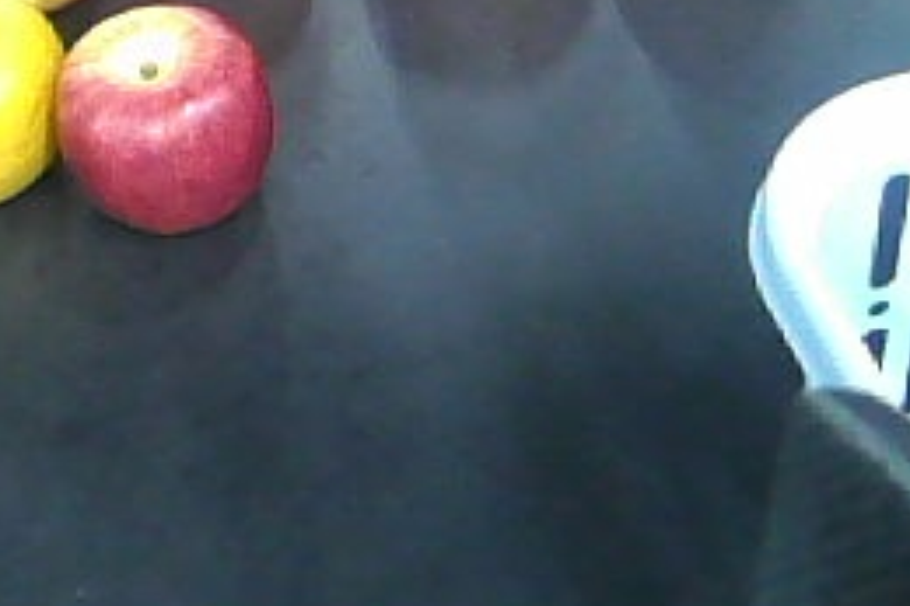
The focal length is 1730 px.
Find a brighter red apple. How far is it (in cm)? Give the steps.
Pixel: (159, 92)
Edges: (166, 5), (166, 232)
Span in the image = 232 − 5 = 227 px
Physical span ≈ 8.0 cm
Distance = focal length × physical span / span in the image = 1730 × 8.0 / 227 = 61.0 cm
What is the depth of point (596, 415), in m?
0.552
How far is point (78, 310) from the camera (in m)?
0.607
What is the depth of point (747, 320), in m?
0.568
